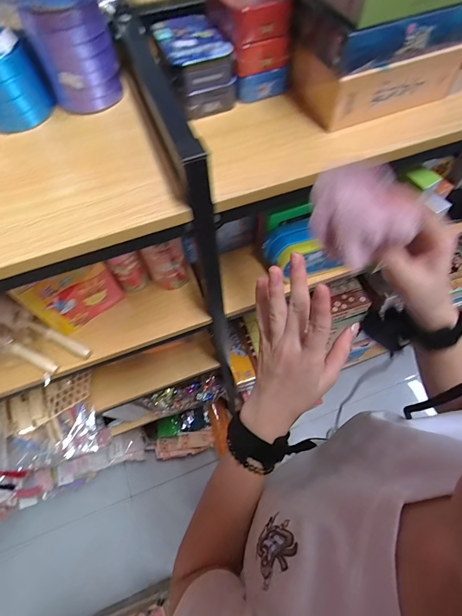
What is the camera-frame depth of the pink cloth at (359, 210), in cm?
26.0
